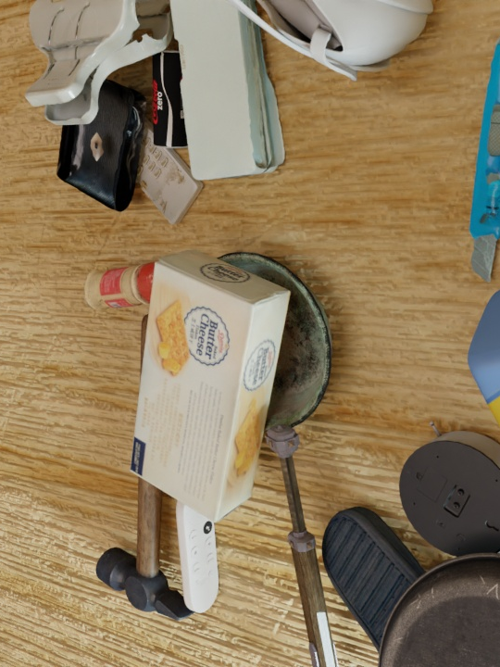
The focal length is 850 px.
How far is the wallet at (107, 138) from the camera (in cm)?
78.5
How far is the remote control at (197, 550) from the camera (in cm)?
84.7
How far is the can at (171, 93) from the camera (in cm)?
73.7
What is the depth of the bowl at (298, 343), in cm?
73.6
